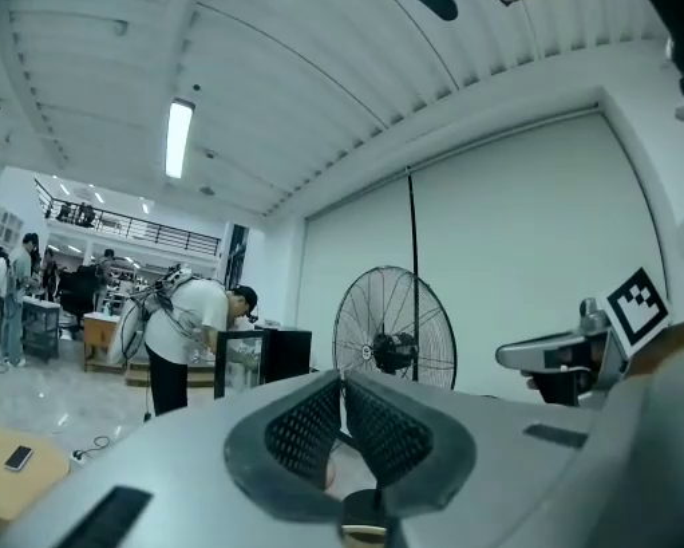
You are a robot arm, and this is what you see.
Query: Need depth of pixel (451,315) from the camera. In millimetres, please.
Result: 1380 millimetres
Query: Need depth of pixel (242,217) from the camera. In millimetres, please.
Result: 3485 millimetres
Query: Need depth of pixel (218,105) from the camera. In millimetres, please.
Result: 1345 millimetres
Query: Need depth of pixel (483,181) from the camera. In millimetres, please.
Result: 1270 millimetres
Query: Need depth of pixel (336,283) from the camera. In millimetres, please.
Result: 2349 millimetres
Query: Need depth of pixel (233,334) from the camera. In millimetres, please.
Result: 1076 millimetres
